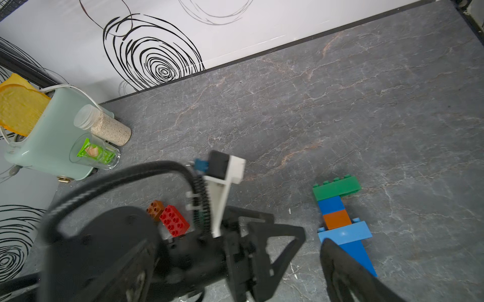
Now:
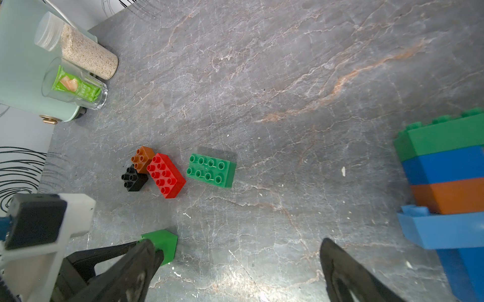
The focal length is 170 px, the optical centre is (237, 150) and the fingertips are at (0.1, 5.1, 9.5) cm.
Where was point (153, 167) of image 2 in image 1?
[165, 216]
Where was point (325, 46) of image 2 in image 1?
[275, 138]
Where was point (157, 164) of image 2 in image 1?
[168, 213]
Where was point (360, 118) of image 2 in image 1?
[295, 179]
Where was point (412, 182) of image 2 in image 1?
[322, 215]
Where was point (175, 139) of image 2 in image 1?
[181, 194]
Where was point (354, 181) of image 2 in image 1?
[295, 216]
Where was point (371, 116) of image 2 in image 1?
[300, 178]
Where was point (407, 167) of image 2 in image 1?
[318, 207]
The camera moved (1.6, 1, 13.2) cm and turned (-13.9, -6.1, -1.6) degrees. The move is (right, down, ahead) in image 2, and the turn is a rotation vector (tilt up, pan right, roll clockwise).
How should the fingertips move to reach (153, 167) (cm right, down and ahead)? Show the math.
In image 1: (165, 216)
Lens distortion: small
Corrected for the turn = (165, 216) rotated by (13.9, 6.1, 1.6) degrees = (188, 169)
Parallax in x = 188 − 153 = 35 px
Pixels from centre = 188 − 237 = -49 px
Depth = (focal length × move right − pixels from centre × move ahead) ÷ parallax = (170 × 1.6 − (-49) × 13.2) ÷ 35 = (272 − (-646.8)) ÷ 35 = 918.8 ÷ 35 = 26.3 cm
Right of the camera = (x − centre x) × depth ÷ focal length = (153 − 237) × 26.3 ÷ 170 = -13.0 cm
Down from the camera = (y − centre y) × depth ÷ focal length = (167 − 150) × 26.3 ÷ 170 = 2.6 cm
From the fingertips = (right, down, depth) − fingertips = (-13.0, 2.6, 26.3) − (0.1, 5.1, 9.5) = (-13.1, -2.5, 16.8) cm
Would closing now pinch that exact spot? no
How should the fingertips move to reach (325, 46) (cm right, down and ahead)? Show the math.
In image 1: (275, 138)
Lens distortion: small, but non-square pixels can throw off triangulation
Estimated depth ≈ 20.3 cm
Right of the camera ≈ 10.7 cm
Down from the camera ≈ -11.6 cm
From the fingertips = (right, down, depth) − fingertips = (10.7, -11.6, 20.3) − (0.1, 5.1, 9.5) = (10.6, -16.7, 10.8) cm
Would closing now pinch that exact spot? no
